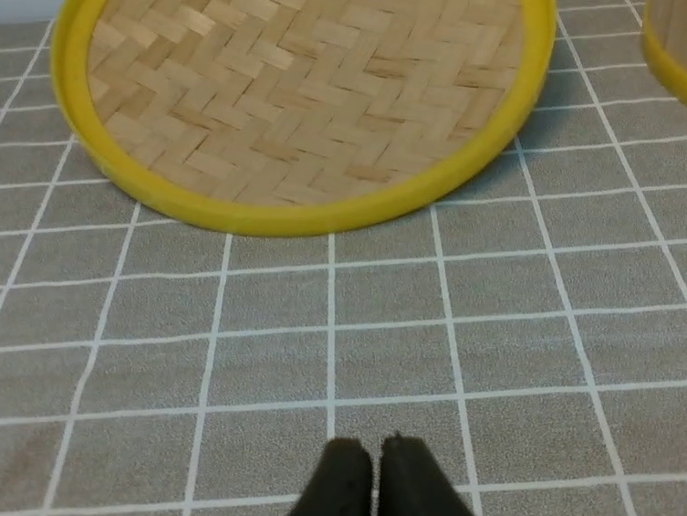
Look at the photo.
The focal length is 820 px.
Going straight from the point at [673, 126] to the lid at pixel [304, 91] covers 19.2 centimeters.
Looking through the camera, the point at [682, 281] is about 33.4 centimeters away.
A straight line from the point at [645, 359] to the point at [229, 410] would be 15.5 centimeters long.
From where the picture was taken, the point at [269, 394] is about 30.3 centimeters away.
Measured from the camera, the lid at pixel [304, 91] is 44.4 centimeters away.
